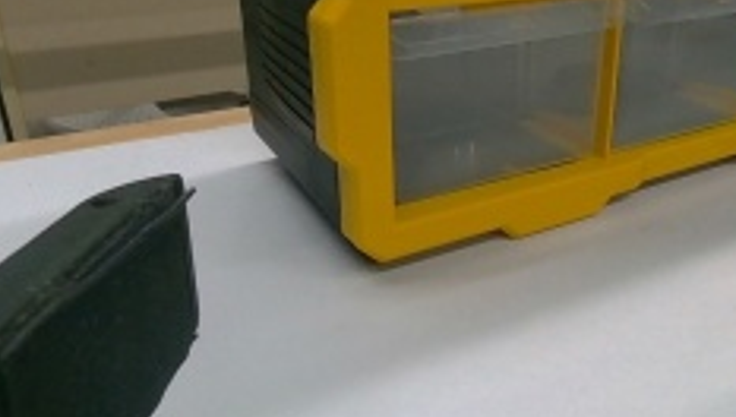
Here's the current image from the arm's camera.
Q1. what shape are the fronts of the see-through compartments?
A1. roughly rectangular

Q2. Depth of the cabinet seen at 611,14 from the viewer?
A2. ~11.3 in.

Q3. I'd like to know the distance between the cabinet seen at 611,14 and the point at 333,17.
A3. ~5.1 in.

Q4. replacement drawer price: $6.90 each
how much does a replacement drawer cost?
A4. a replacement drawer costs $6.90.

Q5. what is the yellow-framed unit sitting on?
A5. it's sitting on a white tabletop.

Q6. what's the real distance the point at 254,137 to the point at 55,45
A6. ~42.7 in.

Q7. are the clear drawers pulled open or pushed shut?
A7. the clear drawers are pushed shut.

